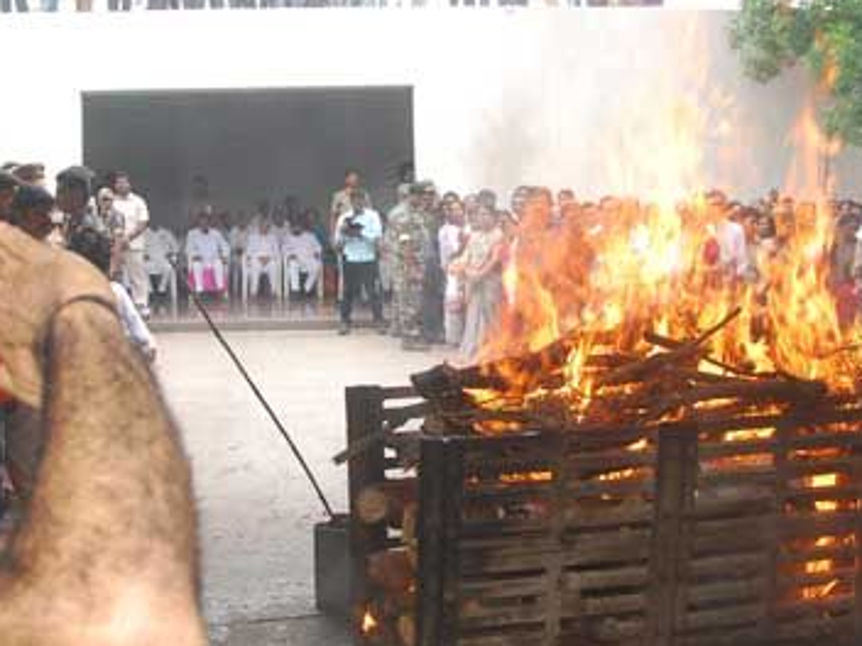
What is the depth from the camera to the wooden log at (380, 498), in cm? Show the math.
Opposite edges: (351, 501), (417, 501)
True size across the view ≈ 26.1 cm
Apparent size = 417 − 351 = 66 px
Focal length ≈ 1090 px
Distance = focal length × true size / apparent size = 1090 × 26.1 / 66 = 431.0 cm
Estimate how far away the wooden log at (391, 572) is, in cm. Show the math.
Opposite edges: (366, 569), (415, 569)
True size across the view ≈ 18.4 cm
Apparent size = 415 − 366 = 49 px
Distance = focal length × true size / apparent size = 1090 × 18.4 / 49 = 409.3 cm
